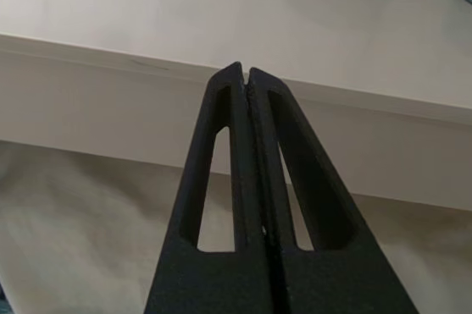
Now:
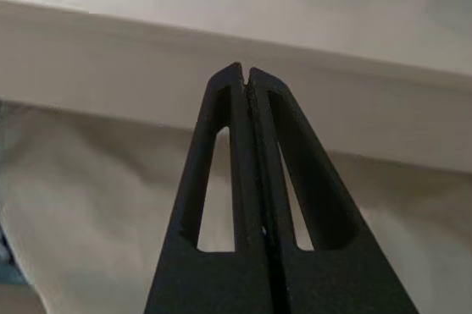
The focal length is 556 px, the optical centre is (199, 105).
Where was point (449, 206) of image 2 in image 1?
[469, 237]
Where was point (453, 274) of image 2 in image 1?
out of view
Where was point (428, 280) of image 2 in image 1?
out of view
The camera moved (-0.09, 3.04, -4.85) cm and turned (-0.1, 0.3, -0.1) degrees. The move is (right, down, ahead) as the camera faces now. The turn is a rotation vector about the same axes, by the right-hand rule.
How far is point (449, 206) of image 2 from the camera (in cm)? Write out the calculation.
Same point in image 1: (469, 237)
Lens distortion: small
Corrected for the turn = (469, 237) rotated by (0.1, -0.3, 0.1) degrees = (465, 236)
Shift in y = 236 - 206 = 30 px
Pixels from centre = 236 - 105 = 131 px
Depth = (focal length × move down - pixels from centre × move ahead) / shift = (556 × 3.04 - 131 × (-4.85)) / 30 = (1690.24 - (-635.35)) / 30 = 2325.59 / 30 = 77.5 cm
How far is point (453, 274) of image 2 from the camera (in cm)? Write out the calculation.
Same point in image 1: out of view, so can't triangulate
Estimated depth ≈ 74.3 cm
